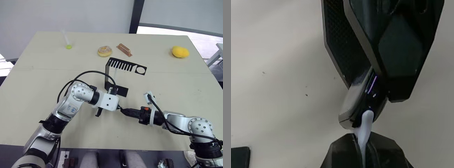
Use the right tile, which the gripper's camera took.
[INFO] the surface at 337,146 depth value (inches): 3.1
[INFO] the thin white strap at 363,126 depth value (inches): 3.5
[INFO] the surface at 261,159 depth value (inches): 7.0
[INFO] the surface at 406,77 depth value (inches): 3.3
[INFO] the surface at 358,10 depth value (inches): 3.1
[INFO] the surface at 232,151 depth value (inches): 7.4
